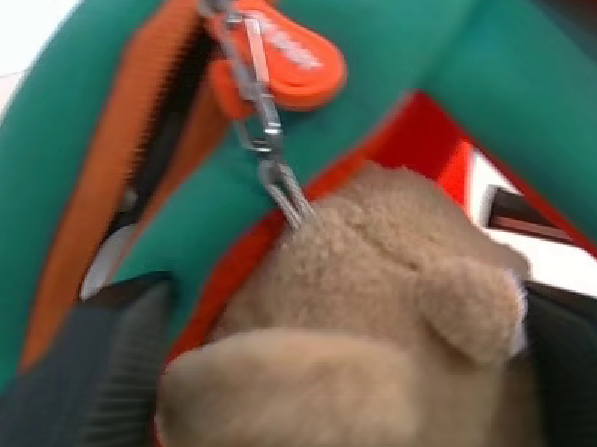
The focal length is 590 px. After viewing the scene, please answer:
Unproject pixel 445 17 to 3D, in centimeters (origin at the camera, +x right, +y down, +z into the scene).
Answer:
(2.4, -3.4, 10.0)

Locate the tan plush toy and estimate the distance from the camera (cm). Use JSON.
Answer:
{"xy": [376, 390], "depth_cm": 7.7}

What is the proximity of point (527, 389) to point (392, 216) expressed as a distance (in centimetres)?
3.4

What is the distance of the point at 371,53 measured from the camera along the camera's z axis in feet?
0.322

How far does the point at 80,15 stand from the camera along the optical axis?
0.407 feet

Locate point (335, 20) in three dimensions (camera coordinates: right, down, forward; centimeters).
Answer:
(0.6, -3.4, 10.0)

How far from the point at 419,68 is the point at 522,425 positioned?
5.8 cm

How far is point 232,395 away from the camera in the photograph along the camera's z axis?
7.9 cm

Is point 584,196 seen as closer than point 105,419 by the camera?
No

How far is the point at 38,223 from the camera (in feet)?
0.416

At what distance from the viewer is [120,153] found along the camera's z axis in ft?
0.382

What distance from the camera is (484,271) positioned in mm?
85

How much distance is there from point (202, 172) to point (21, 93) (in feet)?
0.182

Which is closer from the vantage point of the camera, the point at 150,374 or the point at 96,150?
the point at 150,374

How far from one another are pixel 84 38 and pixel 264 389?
0.083 metres

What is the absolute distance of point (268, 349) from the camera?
0.081 m

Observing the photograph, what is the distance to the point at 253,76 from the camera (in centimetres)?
9.3

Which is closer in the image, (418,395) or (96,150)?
(418,395)
